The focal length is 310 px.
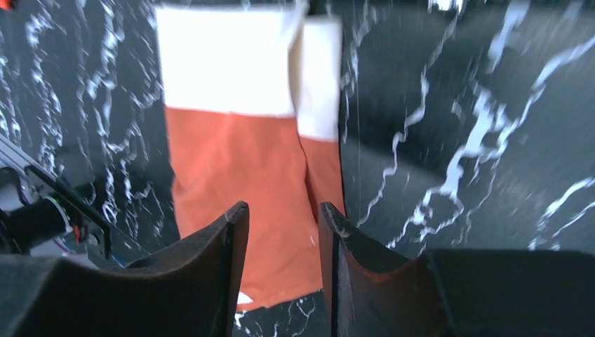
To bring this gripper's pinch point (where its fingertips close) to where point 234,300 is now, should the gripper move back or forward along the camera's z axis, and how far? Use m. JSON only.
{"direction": "back", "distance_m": 0.040}

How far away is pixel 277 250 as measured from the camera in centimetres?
27.9

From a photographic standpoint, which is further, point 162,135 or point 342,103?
point 162,135

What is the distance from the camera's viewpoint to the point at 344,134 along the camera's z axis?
20.9cm

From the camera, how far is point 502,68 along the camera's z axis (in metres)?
0.154

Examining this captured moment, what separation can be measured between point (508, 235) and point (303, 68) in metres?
0.165

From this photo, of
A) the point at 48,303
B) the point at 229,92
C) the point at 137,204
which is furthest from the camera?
the point at 137,204

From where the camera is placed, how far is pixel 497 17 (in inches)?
5.82

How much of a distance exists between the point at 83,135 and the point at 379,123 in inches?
14.32

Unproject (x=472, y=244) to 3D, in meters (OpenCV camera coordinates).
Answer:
(0.111, 0.046, 0.192)

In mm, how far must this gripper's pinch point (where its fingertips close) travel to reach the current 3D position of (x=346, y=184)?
84

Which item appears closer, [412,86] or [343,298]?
[343,298]

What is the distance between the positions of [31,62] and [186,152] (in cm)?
27.7

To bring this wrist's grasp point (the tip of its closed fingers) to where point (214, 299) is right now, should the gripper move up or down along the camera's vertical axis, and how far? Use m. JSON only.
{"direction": "down", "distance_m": 0.017}

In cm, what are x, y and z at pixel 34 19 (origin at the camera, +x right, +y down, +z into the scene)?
(-29.3, -16.9, 33.4)

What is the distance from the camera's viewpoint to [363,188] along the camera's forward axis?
21.5 cm

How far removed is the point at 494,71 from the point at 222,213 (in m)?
0.230

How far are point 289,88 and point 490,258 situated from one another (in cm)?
19.3

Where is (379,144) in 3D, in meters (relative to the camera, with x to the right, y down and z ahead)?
(0.053, -0.018, 0.199)

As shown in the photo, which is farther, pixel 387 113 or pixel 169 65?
pixel 169 65

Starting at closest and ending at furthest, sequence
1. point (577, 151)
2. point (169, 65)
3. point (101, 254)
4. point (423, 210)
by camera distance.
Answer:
1. point (577, 151)
2. point (423, 210)
3. point (169, 65)
4. point (101, 254)

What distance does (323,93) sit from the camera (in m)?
0.205

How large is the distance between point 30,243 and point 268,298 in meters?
0.360

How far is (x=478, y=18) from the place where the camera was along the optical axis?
15.1cm

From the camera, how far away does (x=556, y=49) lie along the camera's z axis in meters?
0.142

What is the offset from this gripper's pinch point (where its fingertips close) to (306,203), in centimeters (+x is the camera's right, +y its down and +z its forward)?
(1.4, 0.8, 8.9)

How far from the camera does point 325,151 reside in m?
0.217
